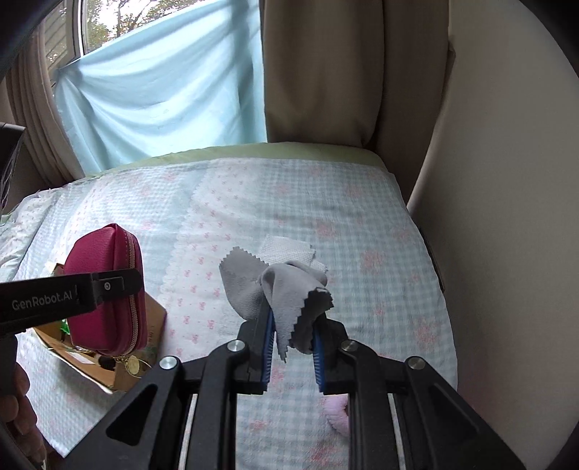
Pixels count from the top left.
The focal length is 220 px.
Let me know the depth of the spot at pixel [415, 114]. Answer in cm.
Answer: ~51.9 cm
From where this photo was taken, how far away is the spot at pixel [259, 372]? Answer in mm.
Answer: ~66 mm
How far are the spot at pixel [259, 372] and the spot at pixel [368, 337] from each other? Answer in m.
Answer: ~0.299 m
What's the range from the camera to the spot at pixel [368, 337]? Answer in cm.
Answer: ~31.4 cm
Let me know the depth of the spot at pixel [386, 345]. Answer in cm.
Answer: ~30.3 cm
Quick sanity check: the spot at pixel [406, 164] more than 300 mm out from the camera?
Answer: yes
